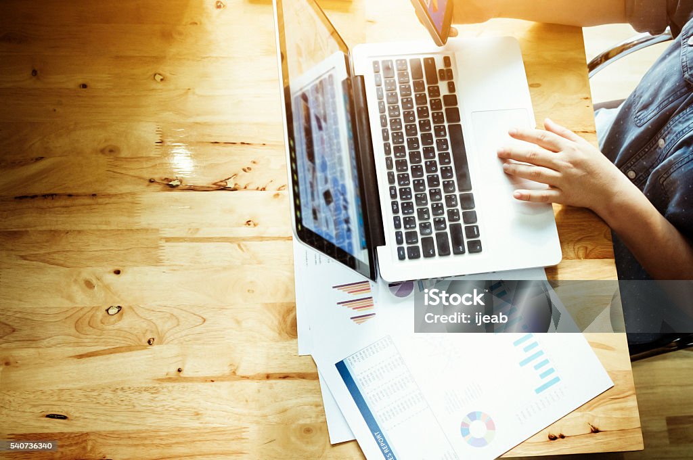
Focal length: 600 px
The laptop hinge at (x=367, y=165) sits 793 millimetres from the camera.
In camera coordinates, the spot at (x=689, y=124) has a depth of 807 millimetres.
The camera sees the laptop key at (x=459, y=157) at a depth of 795 millimetres.
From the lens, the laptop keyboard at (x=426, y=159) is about 798 millimetres away.
